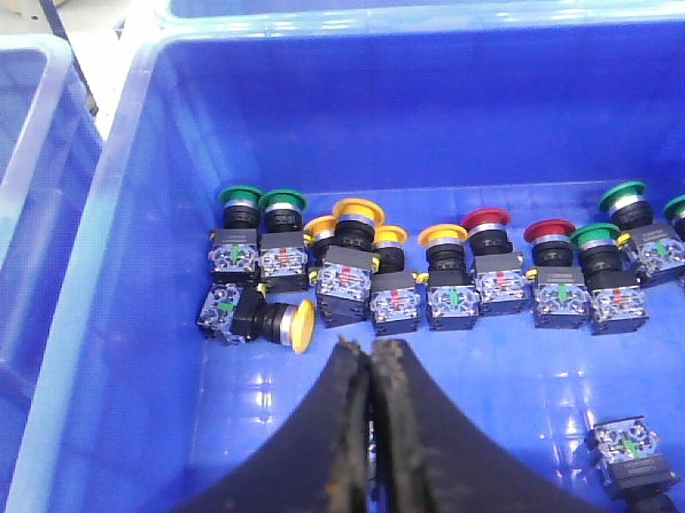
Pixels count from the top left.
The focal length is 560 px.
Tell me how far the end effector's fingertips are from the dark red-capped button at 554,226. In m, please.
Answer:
0.340 m.
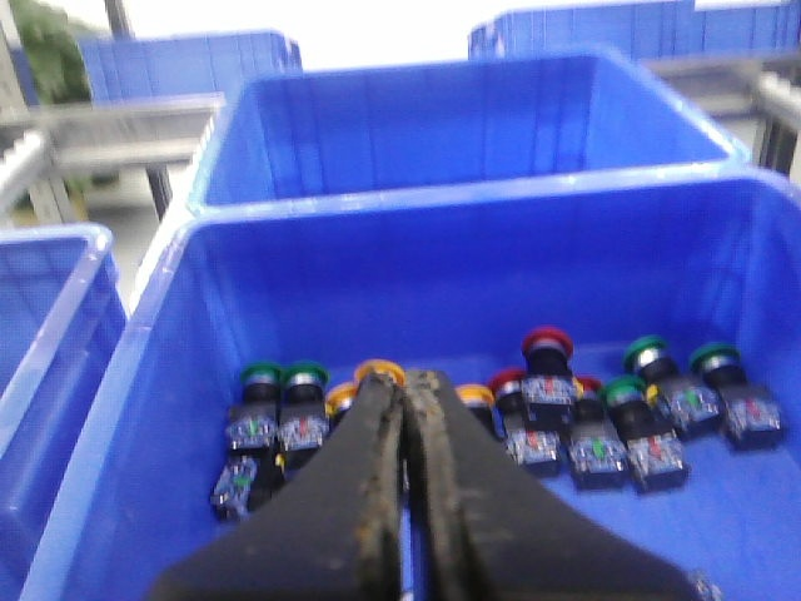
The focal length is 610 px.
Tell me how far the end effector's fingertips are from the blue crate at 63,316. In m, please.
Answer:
0.305 m.
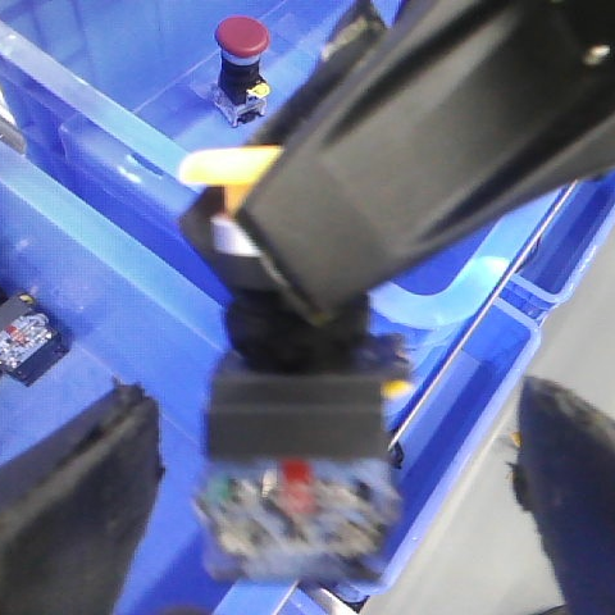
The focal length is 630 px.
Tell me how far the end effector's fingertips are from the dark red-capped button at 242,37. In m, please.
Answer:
0.430 m.
